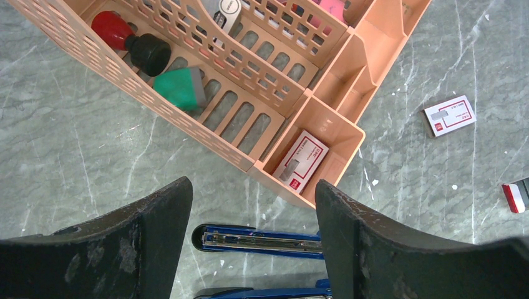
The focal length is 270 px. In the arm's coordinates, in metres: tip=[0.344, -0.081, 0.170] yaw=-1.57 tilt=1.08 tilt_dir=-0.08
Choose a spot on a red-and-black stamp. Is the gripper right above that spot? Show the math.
Red-and-black stamp: at (125, 40)
Going straight down, the gripper lands at: (237, 192)
Error right in the image: about -0.125 m
Error up in the image: about 0.155 m
Image right, in the arm's axes = (cos(yaw), sin(yaw)) = (cos(-1.57), sin(-1.57)) = (0.001, -1.000)
Image up, in the arm's axes = (-sin(yaw), cos(yaw)) = (1.000, 0.001)
Move = error right * image right + error up * image up = -0.125 * (0.001, -1.000) + 0.155 * (1.000, 0.001) = (0.155, 0.125) m
New position = tip + move = (0.344, -0.081) + (0.155, 0.125) = (0.499, 0.044) m
Length of the move = sqrt(0.155^2 + 0.125^2) = 0.199 m
Lined up (within 0.02 m)? 0.199 >= 0.02, so no
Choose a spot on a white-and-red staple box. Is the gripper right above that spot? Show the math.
White-and-red staple box: at (301, 161)
Going straight down, the gripper lands at: (237, 192)
Error right in the image: about 0.071 m
Error up in the image: about 0.036 m
Image right, in the arm's axes = (cos(yaw), sin(yaw)) = (cos(-1.57), sin(-1.57)) = (0.001, -1.000)
Image up, in the arm's axes = (-sin(yaw), cos(yaw)) = (1.000, 0.001)
Move = error right * image right + error up * image up = 0.071 * (0.001, -1.000) + 0.036 * (1.000, 0.001) = (0.036, -0.071) m
New position = tip + move = (0.344, -0.081) + (0.036, -0.071) = (0.380, -0.152) m
Length of the move = sqrt(0.036^2 + (-0.071)^2) = 0.080 m
Lined up (within 0.02 m)? 0.080 >= 0.02, so no
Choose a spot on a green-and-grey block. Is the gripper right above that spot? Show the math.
Green-and-grey block: at (180, 87)
Going straight down, the gripper lands at: (237, 192)
Error right in the image: about -0.066 m
Error up in the image: about 0.110 m
Image right, in the arm's axes = (cos(yaw), sin(yaw)) = (cos(-1.57), sin(-1.57)) = (0.001, -1.000)
Image up, in the arm's axes = (-sin(yaw), cos(yaw)) = (1.000, 0.001)
Move = error right * image right + error up * image up = -0.066 * (0.001, -1.000) + 0.110 * (1.000, 0.001) = (0.110, 0.066) m
New position = tip + move = (0.344, -0.081) + (0.110, 0.066) = (0.454, -0.015) m
Length of the move = sqrt(0.110^2 + 0.066^2) = 0.128 m
Lined up (within 0.02 m)? 0.128 >= 0.02, so no
